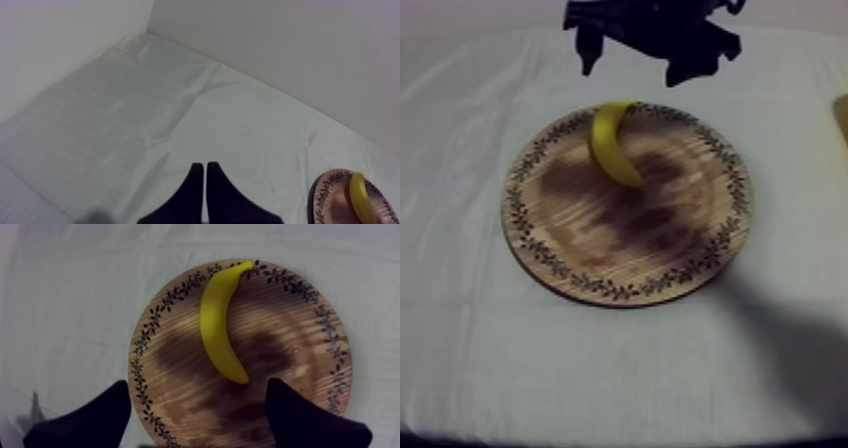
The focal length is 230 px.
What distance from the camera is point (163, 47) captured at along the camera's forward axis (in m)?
0.640

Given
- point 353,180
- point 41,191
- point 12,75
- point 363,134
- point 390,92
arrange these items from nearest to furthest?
point 41,191 → point 12,75 → point 353,180 → point 390,92 → point 363,134

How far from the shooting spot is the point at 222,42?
0.636 metres

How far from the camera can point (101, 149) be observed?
33.4 cm

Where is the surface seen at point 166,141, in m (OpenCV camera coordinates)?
(-0.057, 0.047, 0.387)

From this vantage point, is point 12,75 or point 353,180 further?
point 353,180

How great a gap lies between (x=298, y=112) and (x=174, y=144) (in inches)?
14.98

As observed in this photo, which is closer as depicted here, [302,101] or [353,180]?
[353,180]

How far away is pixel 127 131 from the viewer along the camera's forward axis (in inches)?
14.90

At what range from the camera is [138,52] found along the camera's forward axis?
1.928 feet

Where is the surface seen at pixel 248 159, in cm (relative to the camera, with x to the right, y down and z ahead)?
(8.8, 8.2, 40.7)

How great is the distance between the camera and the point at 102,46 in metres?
0.516

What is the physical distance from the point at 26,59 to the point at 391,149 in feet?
3.591

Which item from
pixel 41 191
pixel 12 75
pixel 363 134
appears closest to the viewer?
pixel 41 191

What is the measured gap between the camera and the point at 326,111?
639 mm

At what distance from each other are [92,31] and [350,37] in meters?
0.676

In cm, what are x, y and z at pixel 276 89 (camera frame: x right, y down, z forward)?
(22.6, -7.3, 65.2)

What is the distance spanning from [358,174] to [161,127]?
1.406 ft

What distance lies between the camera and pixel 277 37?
0.585 m

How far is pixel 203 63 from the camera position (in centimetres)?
63.3

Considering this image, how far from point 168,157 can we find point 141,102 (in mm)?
141

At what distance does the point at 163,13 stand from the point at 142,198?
54.9 cm

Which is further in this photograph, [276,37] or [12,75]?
[276,37]
